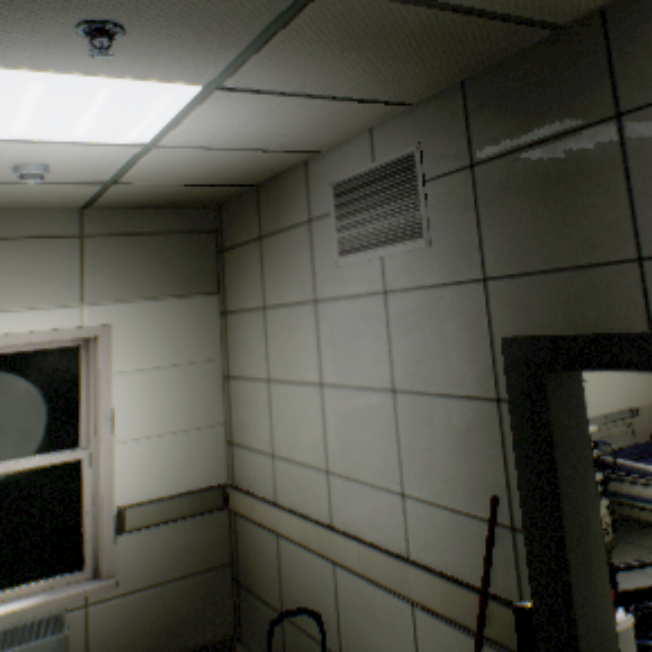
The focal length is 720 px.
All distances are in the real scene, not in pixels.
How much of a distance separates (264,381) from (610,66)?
353 centimetres

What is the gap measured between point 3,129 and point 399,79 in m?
1.76

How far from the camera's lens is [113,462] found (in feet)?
18.5

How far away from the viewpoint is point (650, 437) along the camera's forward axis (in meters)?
7.81

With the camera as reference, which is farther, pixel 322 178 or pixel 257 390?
pixel 257 390

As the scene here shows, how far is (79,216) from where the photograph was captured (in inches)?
218

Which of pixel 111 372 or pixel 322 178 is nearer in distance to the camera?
pixel 322 178

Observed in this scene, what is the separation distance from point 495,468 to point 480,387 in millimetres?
321

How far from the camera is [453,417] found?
130 inches

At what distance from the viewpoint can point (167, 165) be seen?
4.22 meters

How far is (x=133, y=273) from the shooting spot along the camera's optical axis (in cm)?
570

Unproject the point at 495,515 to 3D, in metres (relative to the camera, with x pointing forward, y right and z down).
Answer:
(3.05, 0.70, 0.73)

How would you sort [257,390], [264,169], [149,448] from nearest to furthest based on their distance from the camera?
1. [264,169]
2. [257,390]
3. [149,448]

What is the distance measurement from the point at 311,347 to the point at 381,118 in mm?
1600

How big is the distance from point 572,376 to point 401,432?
1.11 meters

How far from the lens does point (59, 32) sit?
87.5 inches

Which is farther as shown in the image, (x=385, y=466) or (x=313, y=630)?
(x=313, y=630)

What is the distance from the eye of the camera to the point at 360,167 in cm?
382

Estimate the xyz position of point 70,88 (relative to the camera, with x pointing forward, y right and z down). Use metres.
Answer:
(2.77, -0.97, -0.92)

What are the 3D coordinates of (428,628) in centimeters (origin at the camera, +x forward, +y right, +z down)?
(364, 50, 134)

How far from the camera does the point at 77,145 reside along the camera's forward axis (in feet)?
11.9

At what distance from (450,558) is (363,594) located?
0.93 meters

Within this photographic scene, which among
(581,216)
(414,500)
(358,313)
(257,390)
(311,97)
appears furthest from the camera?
(257,390)
